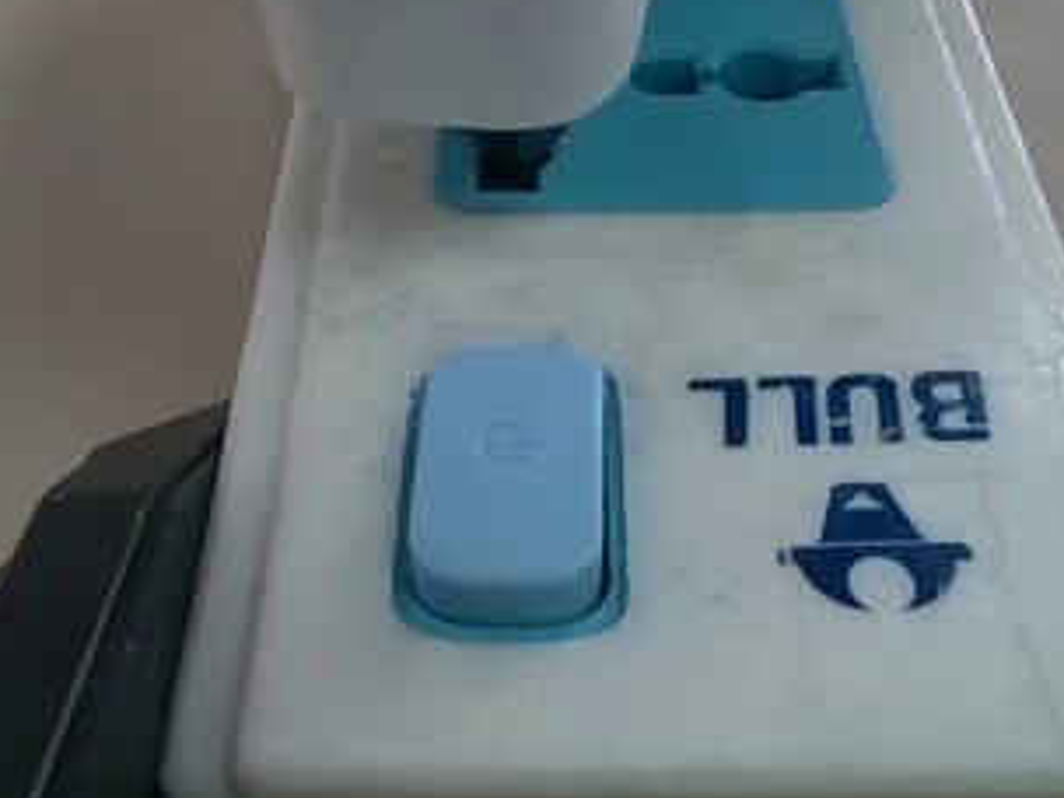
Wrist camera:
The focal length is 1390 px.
Q: Which one is closer up, the strip or the socket?
A: The strip.
Q: What's the actual width across the switch?
A: 12 mm.
Q: I need the actual distance from the strip to the switch, not the on-screen one.
A: 11 mm.
Q: Depth to the switch, please.
A: 81 mm.
